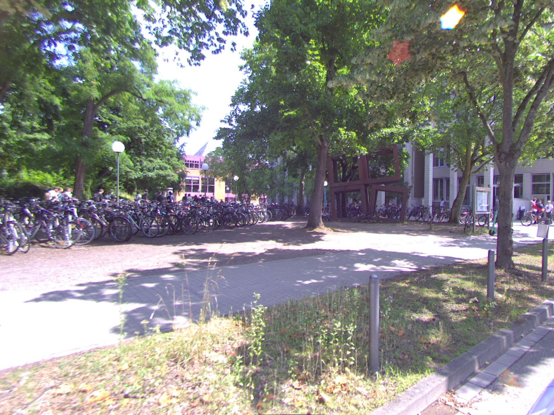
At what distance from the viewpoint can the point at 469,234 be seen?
14703 mm

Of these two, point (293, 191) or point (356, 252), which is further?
point (293, 191)

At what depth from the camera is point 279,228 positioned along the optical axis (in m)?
15.2

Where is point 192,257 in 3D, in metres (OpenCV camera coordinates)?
(-1.89, 1.08, 7.87)

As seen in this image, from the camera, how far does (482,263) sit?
7.36m

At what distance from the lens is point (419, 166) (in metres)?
45.9

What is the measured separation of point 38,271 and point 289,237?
731 centimetres

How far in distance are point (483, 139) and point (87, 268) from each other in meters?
20.3

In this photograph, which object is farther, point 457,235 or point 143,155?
point 143,155

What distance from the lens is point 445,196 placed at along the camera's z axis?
4162cm

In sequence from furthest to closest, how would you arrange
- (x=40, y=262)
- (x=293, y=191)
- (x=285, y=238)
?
(x=293, y=191) > (x=285, y=238) > (x=40, y=262)

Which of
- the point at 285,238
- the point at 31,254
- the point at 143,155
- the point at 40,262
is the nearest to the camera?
the point at 40,262

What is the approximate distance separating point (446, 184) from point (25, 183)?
1704 inches

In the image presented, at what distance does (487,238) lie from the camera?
13.1m

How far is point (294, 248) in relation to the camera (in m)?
9.58

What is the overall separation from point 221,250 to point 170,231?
465 cm

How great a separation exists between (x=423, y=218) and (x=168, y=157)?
30.1 metres

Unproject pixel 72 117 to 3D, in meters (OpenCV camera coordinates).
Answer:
(-14.49, -6.18, 25.14)

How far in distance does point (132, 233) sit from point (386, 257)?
8397 mm

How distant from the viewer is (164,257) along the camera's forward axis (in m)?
7.69

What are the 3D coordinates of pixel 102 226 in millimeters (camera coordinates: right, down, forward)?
(-5025, 519, 10192)

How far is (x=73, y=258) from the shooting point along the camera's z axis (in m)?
7.18
